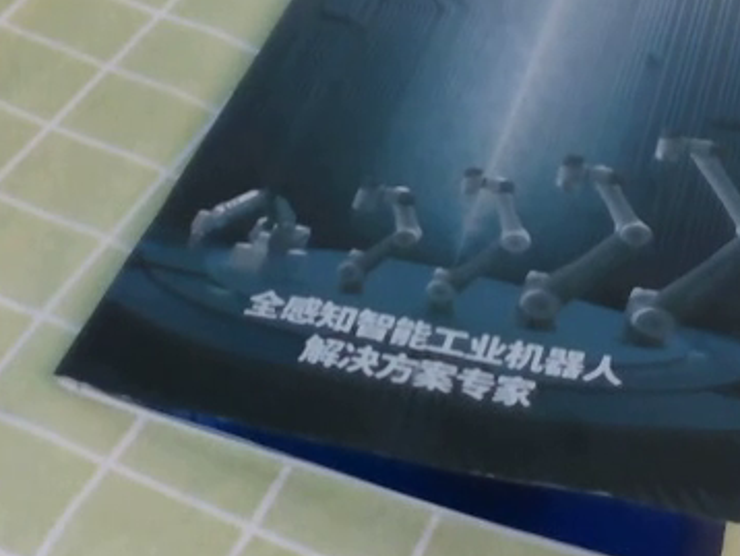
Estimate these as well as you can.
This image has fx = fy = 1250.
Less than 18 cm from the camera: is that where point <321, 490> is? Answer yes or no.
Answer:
No
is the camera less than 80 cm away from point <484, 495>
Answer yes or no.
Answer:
Yes
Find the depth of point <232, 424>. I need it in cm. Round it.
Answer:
39
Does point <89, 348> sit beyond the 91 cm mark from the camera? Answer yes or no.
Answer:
No
